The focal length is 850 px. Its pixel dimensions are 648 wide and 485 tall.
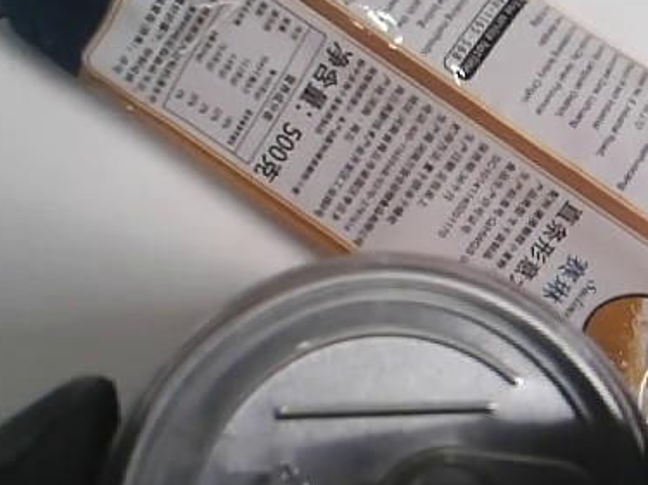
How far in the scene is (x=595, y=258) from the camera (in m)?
0.21

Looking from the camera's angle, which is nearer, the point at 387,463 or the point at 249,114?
the point at 387,463

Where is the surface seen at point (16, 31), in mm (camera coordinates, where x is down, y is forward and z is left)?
(-54, 225, 79)

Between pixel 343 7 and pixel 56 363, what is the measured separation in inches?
4.55

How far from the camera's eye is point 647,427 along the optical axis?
0.11 metres

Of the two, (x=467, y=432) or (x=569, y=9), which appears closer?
(x=467, y=432)

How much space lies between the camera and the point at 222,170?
223 millimetres

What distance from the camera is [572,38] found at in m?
0.22

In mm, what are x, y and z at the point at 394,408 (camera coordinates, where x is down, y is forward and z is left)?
(20, 105, -9)

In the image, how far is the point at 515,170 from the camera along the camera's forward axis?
0.684 feet

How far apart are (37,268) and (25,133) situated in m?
0.04

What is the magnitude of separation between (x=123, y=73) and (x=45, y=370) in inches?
3.08

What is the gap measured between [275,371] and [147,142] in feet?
0.45

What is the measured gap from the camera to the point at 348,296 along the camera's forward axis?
108 millimetres

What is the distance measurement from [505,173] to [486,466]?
11.8 cm

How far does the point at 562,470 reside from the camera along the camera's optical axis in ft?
0.34

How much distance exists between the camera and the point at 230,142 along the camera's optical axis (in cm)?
22.1

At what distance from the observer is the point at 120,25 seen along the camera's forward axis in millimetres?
218

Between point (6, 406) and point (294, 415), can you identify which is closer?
point (294, 415)

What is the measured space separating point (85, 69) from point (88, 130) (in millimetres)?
17

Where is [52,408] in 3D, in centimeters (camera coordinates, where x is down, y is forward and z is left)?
(2.0, 10.7, 3.3)
